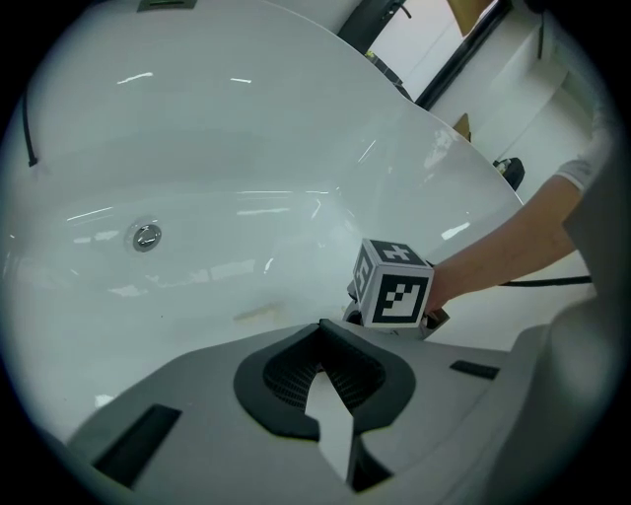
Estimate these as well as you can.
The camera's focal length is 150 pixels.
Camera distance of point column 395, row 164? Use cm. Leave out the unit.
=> 38.6
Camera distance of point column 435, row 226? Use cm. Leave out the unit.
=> 35.2
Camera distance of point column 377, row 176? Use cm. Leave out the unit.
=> 41.9
